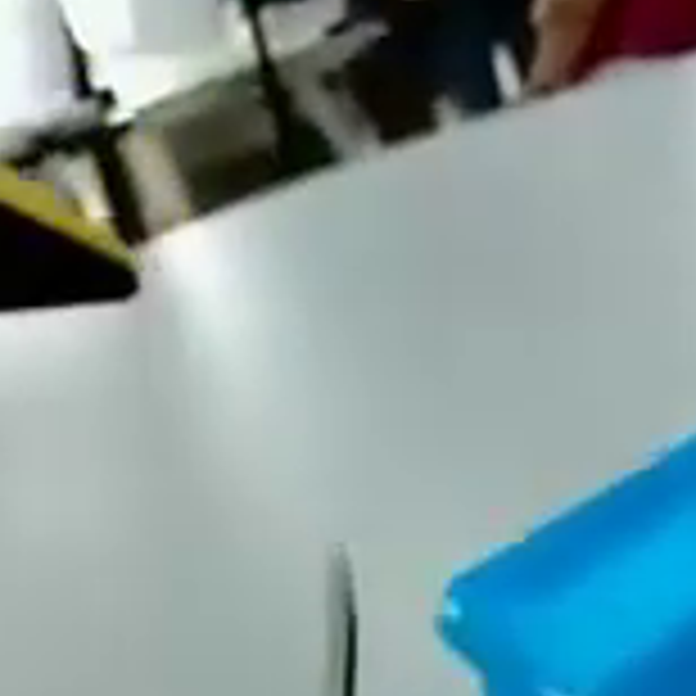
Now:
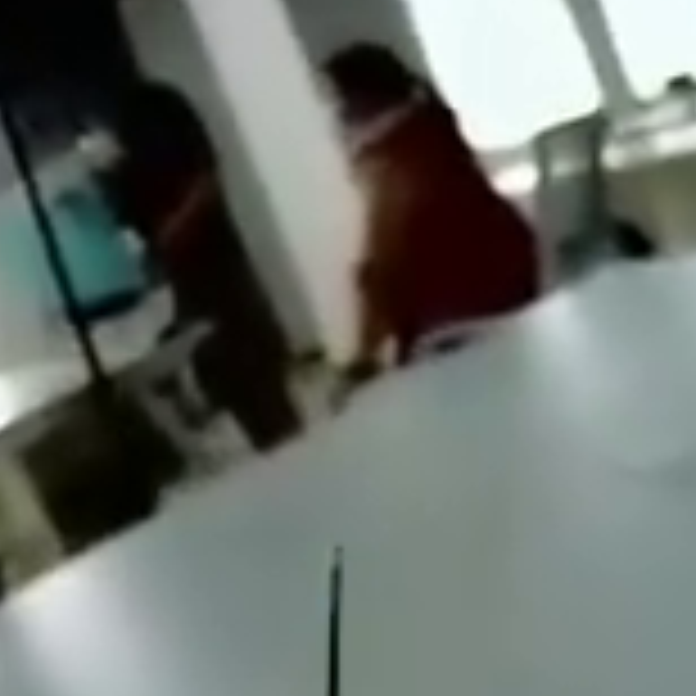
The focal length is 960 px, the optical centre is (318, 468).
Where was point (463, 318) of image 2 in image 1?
[646, 55]
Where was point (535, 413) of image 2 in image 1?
out of view
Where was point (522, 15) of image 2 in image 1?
out of view
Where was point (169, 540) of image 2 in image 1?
[344, 194]
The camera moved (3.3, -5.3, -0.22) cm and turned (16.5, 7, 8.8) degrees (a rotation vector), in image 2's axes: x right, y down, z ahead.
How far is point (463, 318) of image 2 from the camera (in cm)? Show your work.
In image 1: (646, 55)
Lens distortion: too large to triangulate
Estimated depth ≈ 184.0 cm
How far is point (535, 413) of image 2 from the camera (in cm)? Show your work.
In image 1: out of view, so can't triangulate
Estimated depth ≈ 75.2 cm
